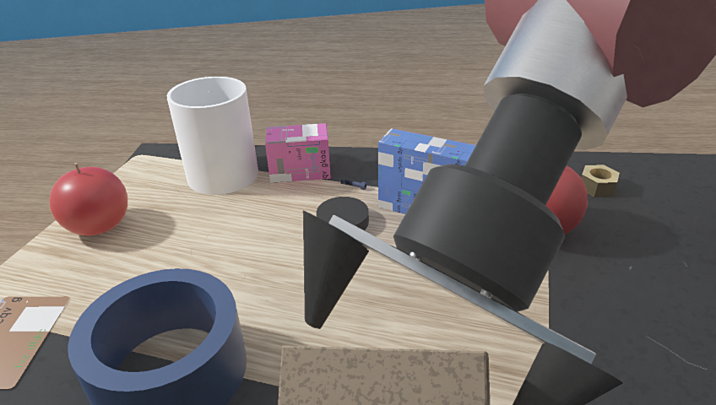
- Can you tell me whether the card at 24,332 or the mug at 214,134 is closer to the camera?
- the card
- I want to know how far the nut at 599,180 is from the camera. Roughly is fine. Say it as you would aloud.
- five hundred twenty-two millimetres
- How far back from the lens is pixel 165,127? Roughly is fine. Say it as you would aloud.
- two thousand one hundred seven millimetres
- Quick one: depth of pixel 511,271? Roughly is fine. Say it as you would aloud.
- two hundred nineteen millimetres
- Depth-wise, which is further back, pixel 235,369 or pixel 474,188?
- pixel 235,369
